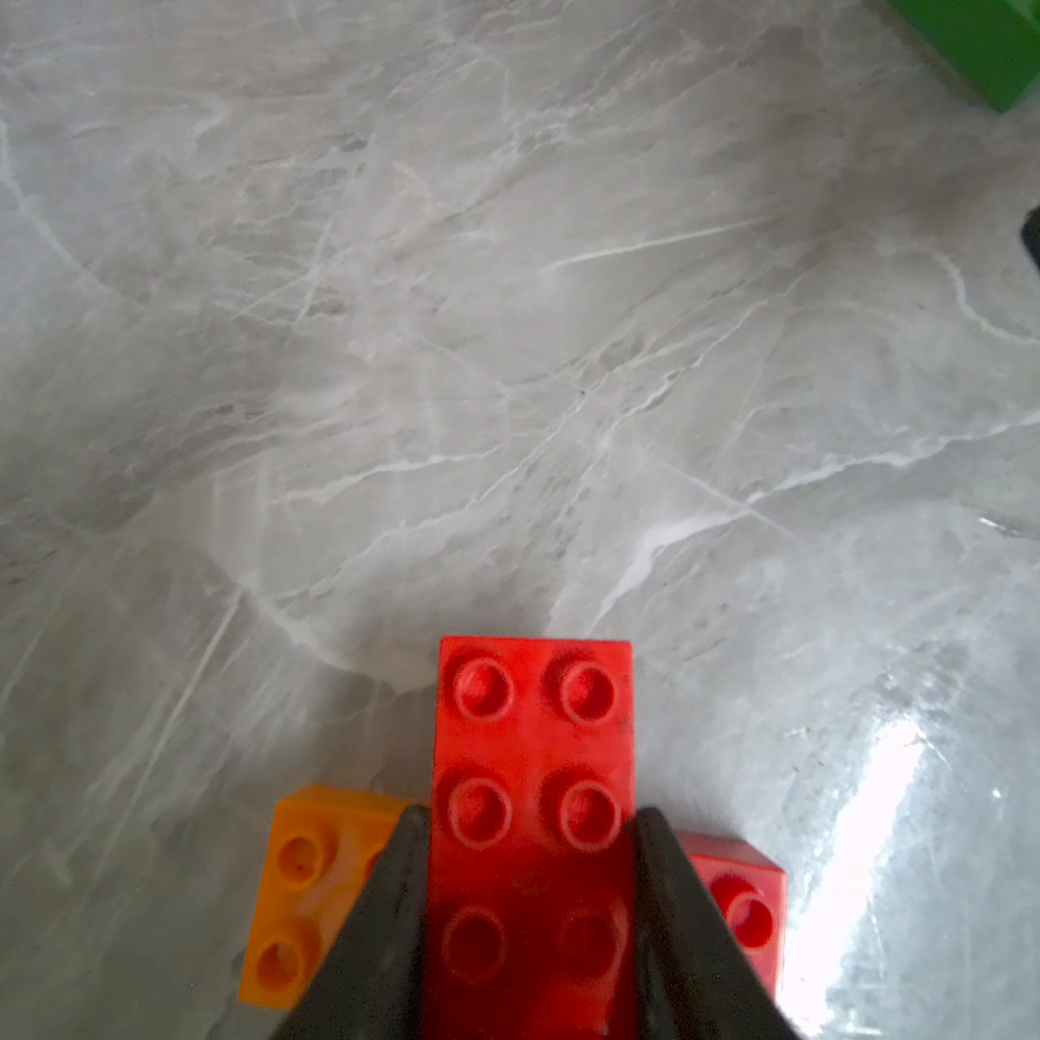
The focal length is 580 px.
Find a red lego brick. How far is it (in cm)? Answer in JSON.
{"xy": [529, 951], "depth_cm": 8.2}
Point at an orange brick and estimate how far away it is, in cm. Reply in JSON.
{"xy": [333, 828], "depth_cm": 11.1}
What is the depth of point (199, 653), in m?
0.14
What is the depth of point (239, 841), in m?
0.13
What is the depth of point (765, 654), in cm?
13.7
